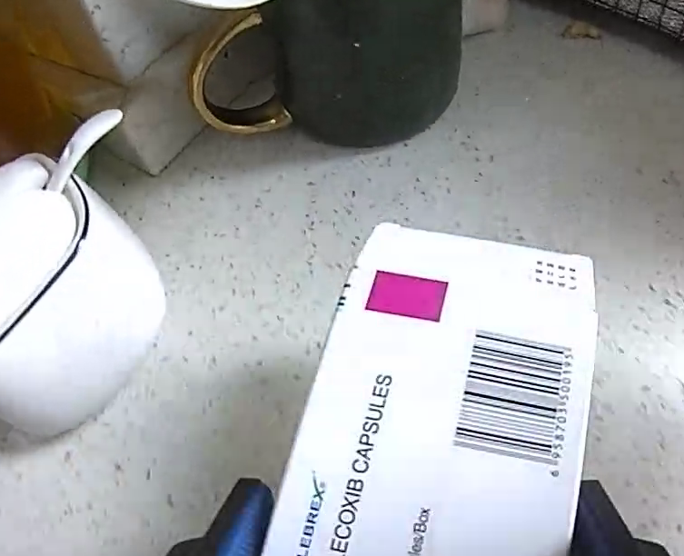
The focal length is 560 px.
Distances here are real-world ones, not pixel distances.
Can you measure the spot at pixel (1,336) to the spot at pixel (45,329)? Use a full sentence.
The 3D distance between the spot at pixel (1,336) and the spot at pixel (45,329) comes to 0.6 inches.
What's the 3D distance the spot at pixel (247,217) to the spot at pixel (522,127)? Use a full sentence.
The Euclidean distance from the spot at pixel (247,217) to the spot at pixel (522,127) measures 5.1 inches.
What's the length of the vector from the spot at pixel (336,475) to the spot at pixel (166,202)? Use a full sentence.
The 3D distance between the spot at pixel (336,475) and the spot at pixel (166,202) comes to 7.3 inches.
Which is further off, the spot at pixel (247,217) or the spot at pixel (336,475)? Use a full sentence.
Of the spot at pixel (247,217) and the spot at pixel (336,475), the one with the larger depth is the spot at pixel (247,217).
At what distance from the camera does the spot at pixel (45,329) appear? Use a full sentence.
The picture puts the spot at pixel (45,329) at a depth of 6.1 inches.
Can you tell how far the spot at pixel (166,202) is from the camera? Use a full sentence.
From the viewpoint of this photo, the spot at pixel (166,202) is 9.9 inches away.
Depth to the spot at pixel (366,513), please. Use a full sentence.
The range from the camera to the spot at pixel (366,513) is 3.8 inches.
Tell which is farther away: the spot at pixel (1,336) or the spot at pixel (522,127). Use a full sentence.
Depth comparison of the spot at pixel (1,336) and the spot at pixel (522,127): the farther is the spot at pixel (522,127).
